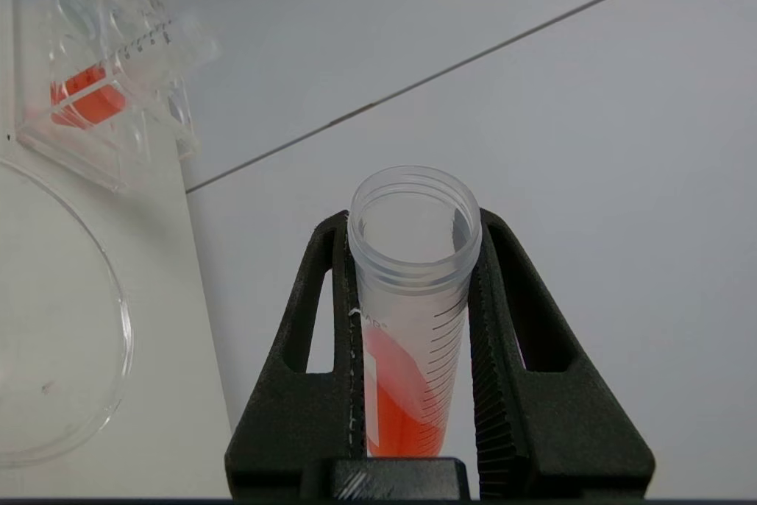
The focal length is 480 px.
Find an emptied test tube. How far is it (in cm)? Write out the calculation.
Pixel: (176, 47)
Edges: (51, 116), (207, 30)
Apparent span = √((207 − 51)² + (116 − 30)²) = 178 px
Real span ≈ 10.3 cm
Distance = focal length × real span ÷ apparent span = 480 × 10.3 ÷ 178 = 27.8 cm
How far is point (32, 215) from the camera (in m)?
0.265
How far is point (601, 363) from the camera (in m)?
0.325
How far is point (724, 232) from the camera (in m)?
0.326
